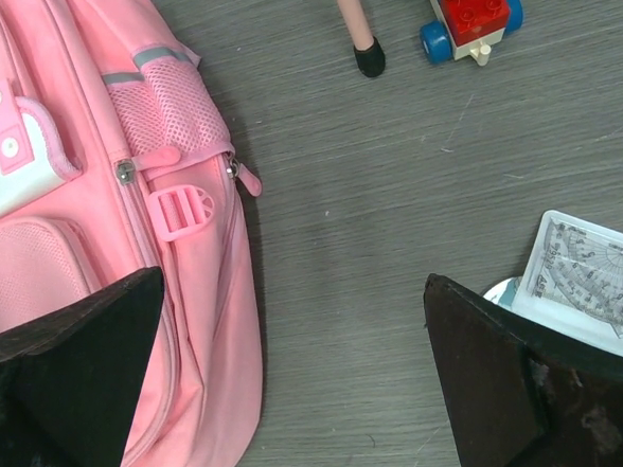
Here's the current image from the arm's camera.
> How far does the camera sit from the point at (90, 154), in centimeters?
around 28.1 cm
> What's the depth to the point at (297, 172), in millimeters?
around 350 mm
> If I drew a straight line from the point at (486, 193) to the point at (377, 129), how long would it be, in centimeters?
around 8.9 cm
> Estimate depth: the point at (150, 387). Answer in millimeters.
around 265 mm
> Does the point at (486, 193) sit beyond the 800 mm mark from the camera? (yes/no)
no
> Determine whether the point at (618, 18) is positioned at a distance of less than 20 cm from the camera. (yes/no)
no
